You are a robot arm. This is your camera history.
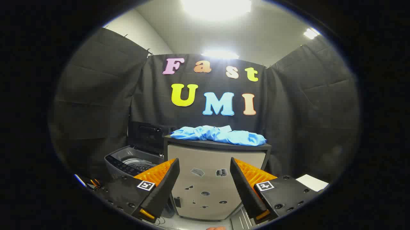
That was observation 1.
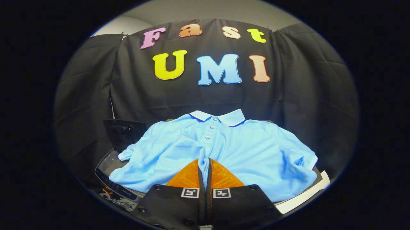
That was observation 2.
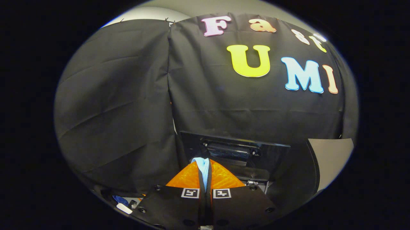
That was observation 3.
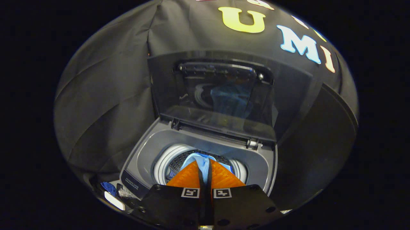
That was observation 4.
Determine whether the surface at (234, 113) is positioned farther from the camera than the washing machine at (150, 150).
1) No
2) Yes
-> 1) No
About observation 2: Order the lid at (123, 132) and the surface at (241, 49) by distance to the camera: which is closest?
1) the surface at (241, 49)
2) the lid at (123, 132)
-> 2) the lid at (123, 132)
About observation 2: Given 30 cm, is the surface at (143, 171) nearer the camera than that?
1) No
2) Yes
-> 2) Yes
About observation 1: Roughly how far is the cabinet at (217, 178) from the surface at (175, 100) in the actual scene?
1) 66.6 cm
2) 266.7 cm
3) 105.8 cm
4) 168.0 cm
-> 3) 105.8 cm
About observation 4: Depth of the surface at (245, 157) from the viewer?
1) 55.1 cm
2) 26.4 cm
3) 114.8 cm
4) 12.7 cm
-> 2) 26.4 cm
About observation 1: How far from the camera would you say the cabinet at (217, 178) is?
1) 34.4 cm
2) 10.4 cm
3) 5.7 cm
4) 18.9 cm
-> 1) 34.4 cm
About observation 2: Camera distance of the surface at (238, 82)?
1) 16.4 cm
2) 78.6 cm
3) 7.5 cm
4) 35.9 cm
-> 2) 78.6 cm
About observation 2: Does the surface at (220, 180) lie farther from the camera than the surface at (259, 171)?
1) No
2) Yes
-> 1) No
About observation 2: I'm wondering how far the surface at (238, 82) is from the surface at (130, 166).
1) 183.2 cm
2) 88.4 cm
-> 2) 88.4 cm
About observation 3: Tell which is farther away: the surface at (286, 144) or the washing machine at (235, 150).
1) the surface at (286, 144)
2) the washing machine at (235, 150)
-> 1) the surface at (286, 144)
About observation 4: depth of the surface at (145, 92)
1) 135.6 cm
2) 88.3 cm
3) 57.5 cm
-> 3) 57.5 cm
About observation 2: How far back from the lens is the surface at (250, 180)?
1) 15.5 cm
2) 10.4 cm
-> 2) 10.4 cm
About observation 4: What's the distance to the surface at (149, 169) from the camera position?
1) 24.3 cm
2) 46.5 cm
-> 1) 24.3 cm
